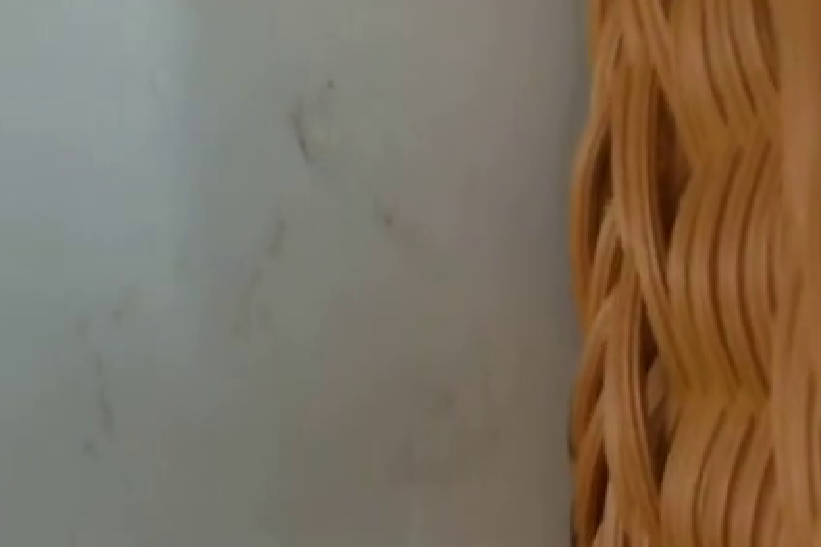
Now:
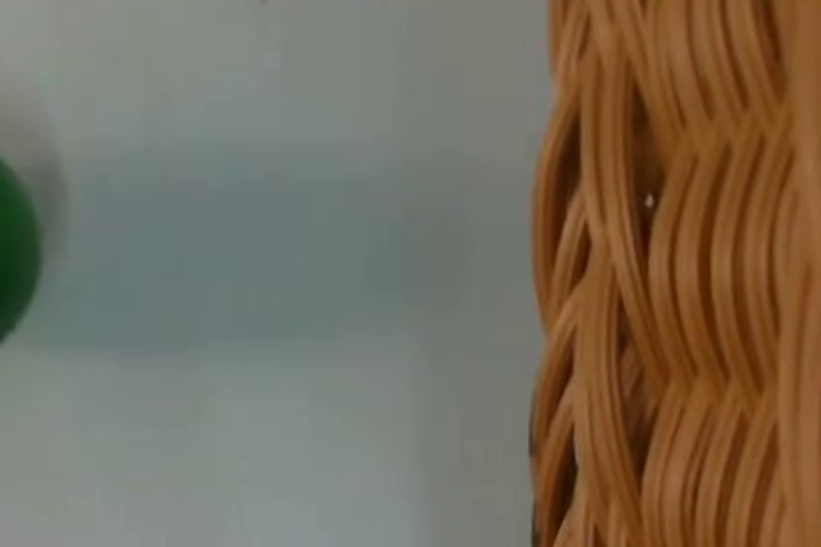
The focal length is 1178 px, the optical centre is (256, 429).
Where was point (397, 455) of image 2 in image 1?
out of view
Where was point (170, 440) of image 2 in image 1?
out of view
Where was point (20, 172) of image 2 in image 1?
out of view
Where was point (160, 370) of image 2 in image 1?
out of view
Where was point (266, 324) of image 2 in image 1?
out of view
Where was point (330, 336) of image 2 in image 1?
out of view
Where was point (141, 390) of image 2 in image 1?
out of view
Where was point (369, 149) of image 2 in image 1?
out of view
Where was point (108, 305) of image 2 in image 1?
out of view
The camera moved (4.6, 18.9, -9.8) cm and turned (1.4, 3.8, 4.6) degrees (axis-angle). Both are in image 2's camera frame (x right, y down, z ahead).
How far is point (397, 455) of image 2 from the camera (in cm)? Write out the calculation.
In image 1: out of view, so can't triangulate
Depth ≈ 27.6 cm
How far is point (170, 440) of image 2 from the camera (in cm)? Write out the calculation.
In image 1: out of view, so can't triangulate
Depth ≈ 25.5 cm
